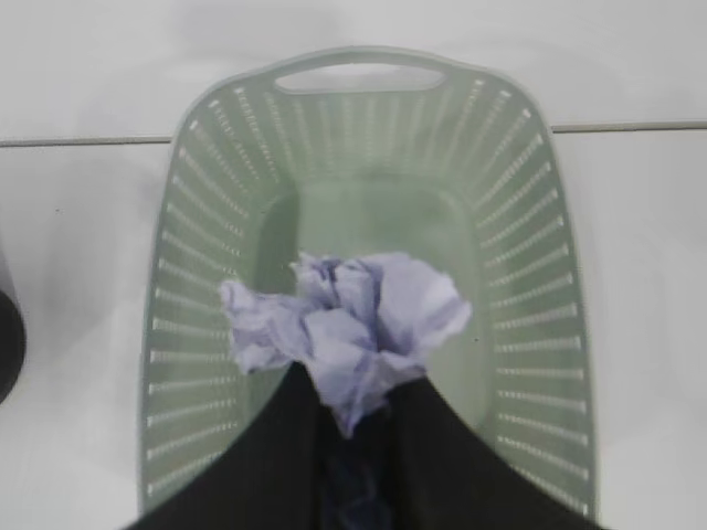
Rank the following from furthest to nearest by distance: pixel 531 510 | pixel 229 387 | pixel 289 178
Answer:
1. pixel 289 178
2. pixel 229 387
3. pixel 531 510

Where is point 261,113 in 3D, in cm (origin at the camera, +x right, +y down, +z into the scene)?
(-4.2, -5.9, 24.3)

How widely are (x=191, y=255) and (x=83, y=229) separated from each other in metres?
0.10

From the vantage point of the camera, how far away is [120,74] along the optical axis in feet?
1.05

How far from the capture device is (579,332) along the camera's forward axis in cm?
19.5

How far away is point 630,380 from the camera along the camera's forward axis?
27.8 cm

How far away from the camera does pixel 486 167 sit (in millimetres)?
258

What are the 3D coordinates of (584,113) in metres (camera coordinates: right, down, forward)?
(0.130, -0.074, 0.310)

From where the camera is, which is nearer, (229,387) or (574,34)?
(229,387)

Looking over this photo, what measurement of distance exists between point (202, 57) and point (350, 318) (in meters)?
0.27

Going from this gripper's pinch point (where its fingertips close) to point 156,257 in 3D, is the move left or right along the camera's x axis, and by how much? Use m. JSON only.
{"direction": "left", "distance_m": 0.073}

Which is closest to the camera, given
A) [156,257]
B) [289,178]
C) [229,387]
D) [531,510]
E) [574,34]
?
[531,510]

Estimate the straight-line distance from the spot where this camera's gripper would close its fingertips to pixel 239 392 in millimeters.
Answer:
166

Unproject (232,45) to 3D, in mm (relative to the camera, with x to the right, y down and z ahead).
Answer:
(-73, -117, 323)

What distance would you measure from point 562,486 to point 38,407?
0.825ft

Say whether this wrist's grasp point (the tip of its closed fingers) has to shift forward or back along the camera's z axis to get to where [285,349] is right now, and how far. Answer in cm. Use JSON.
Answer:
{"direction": "back", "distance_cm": 2.6}

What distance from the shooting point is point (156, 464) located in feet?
0.64

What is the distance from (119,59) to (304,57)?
16.7 centimetres

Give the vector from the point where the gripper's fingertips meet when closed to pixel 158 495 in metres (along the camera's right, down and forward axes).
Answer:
(-0.068, 0.063, 0.071)

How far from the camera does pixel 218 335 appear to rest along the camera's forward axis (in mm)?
255

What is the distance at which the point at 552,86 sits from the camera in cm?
31.3

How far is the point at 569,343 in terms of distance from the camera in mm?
203

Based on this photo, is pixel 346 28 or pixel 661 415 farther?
pixel 346 28

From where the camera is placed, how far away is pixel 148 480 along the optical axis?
0.614ft

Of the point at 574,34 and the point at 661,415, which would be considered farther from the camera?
the point at 574,34

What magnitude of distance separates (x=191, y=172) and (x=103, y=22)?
165 mm

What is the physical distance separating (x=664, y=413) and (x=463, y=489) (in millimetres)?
257
